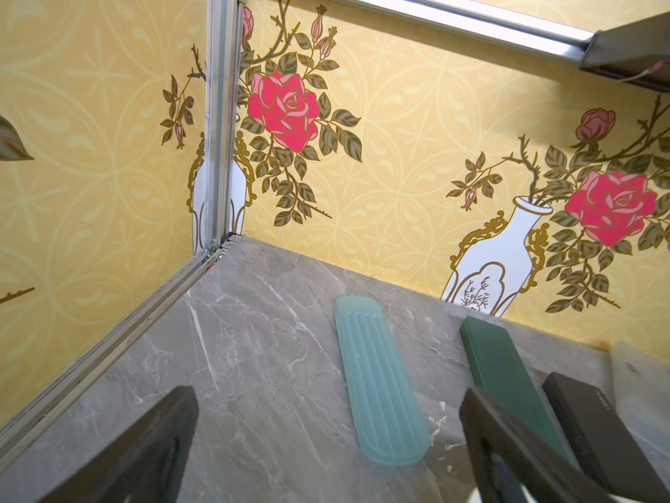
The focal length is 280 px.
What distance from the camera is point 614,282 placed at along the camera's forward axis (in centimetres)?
51.8

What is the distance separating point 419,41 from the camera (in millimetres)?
403

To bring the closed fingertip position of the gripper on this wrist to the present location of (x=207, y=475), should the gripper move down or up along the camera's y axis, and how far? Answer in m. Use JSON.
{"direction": "down", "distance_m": 0.127}

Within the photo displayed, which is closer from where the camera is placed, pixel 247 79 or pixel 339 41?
pixel 339 41

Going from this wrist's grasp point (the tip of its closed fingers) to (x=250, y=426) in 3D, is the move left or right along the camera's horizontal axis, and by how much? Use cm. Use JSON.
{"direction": "left", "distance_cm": 8.0}

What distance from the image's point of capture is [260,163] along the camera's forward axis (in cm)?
50.8

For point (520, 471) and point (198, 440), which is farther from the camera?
point (198, 440)

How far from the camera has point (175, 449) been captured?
0.09m

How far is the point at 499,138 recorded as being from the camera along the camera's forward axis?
44.4 cm

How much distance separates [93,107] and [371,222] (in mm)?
412

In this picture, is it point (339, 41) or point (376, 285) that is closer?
point (339, 41)

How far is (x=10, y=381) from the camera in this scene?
253 mm

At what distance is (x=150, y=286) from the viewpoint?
0.42 meters

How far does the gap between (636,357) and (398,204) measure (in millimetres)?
472

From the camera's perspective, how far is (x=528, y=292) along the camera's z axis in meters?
0.55

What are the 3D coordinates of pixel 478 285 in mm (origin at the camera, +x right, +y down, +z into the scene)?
(276, 61, 555)

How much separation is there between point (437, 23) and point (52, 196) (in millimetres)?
472

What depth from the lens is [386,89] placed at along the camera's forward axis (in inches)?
17.05

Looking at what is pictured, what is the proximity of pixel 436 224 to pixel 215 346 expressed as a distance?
40.3cm

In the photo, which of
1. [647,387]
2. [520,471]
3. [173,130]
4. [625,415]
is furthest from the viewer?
[647,387]

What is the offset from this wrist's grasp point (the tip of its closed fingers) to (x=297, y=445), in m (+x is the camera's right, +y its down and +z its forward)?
(-0.033, 0.126, 0.176)

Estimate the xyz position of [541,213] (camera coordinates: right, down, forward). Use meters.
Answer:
(0.347, -0.061, 0.485)

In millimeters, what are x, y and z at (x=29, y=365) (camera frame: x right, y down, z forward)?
(-301, 104, 267)

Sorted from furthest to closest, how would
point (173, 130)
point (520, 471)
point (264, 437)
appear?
point (173, 130) > point (264, 437) > point (520, 471)

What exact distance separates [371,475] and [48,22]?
1.472 feet

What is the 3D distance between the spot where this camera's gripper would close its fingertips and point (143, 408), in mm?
259

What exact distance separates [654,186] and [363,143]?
0.45 metres
